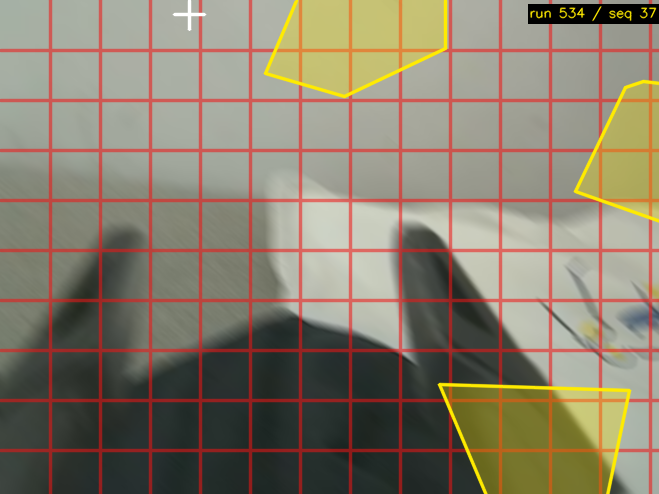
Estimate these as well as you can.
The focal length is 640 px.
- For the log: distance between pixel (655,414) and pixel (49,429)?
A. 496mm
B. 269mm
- B
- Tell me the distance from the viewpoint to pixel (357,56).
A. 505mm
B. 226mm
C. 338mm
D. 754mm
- A
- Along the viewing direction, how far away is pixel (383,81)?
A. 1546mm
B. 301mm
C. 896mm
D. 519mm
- D
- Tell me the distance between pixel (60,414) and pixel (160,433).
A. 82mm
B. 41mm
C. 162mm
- C
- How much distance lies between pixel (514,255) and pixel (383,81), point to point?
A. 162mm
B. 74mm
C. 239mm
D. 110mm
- C
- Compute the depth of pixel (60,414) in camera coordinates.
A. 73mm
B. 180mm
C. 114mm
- A
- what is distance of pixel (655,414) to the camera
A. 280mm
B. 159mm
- A
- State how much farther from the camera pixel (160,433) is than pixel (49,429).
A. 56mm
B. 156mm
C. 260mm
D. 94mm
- B
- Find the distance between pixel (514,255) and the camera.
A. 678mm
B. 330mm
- B
